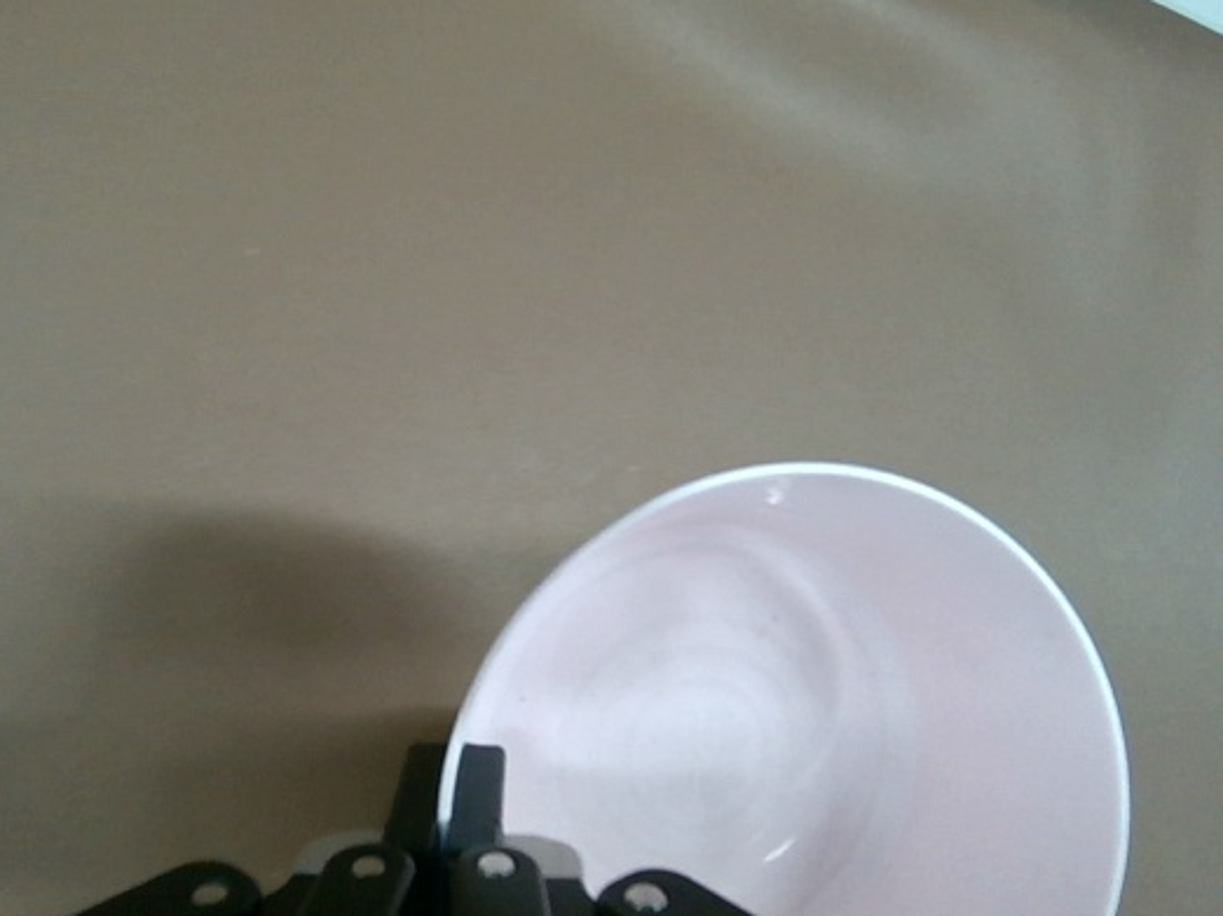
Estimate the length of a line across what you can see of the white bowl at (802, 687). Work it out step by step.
Actual size ≈ 11.8 cm
Opposite edges: (530, 599), (1126, 832)
Size in pixels = √((1126 − 530)² + (832 − 599)²) = 640 px
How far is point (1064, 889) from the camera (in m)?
0.168
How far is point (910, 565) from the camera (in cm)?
17.7
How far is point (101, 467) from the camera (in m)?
0.232
